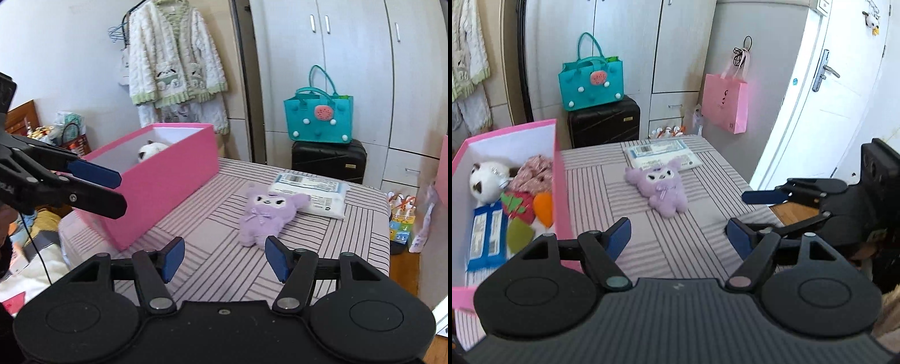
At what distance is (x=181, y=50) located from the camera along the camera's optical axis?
0.996m

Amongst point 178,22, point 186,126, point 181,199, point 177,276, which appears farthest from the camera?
point 178,22

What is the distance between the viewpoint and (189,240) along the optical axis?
30.2 cm

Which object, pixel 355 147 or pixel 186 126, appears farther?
pixel 355 147

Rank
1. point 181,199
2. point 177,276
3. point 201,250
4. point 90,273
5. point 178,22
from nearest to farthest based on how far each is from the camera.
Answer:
point 90,273
point 177,276
point 201,250
point 181,199
point 178,22

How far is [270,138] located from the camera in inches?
46.91

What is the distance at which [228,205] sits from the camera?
370 mm

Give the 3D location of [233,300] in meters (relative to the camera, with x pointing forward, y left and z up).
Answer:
(0.210, -0.010, -0.129)

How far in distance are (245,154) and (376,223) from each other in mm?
1235

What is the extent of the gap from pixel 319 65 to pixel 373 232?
0.902 meters

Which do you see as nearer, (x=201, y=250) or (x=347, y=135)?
(x=201, y=250)

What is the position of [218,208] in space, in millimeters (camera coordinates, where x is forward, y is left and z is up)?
(365, 10, -45)

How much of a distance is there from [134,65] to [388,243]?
1135mm

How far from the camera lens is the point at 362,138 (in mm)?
908

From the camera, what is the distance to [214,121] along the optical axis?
4.450ft

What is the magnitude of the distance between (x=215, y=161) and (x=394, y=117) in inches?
36.35

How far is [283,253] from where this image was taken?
0.332 ft

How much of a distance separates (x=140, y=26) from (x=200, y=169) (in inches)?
36.33

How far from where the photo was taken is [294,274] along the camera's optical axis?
0.073 metres

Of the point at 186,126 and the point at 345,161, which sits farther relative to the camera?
the point at 345,161

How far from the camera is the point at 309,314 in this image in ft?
0.160

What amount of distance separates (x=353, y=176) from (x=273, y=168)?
1.873 ft

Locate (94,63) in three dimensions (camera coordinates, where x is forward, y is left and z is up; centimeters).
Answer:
(115.3, 91.4, 85.2)
